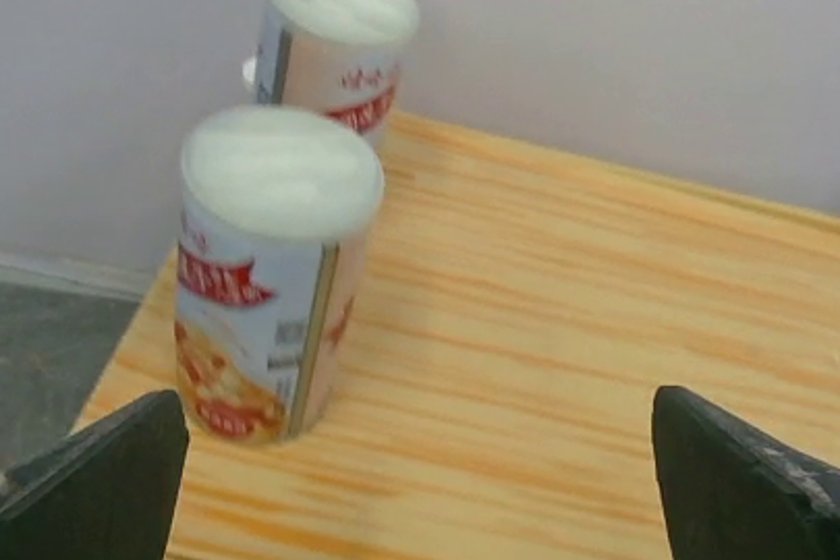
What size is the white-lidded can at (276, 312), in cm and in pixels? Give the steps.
Physical span ≈ 12.8 cm
Edges: (272, 437), (284, 108)
Apparent span = √((284 − 272)² + (437 − 108)²) = 329 px
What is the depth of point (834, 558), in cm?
8.0
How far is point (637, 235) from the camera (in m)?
0.466
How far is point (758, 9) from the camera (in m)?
0.527
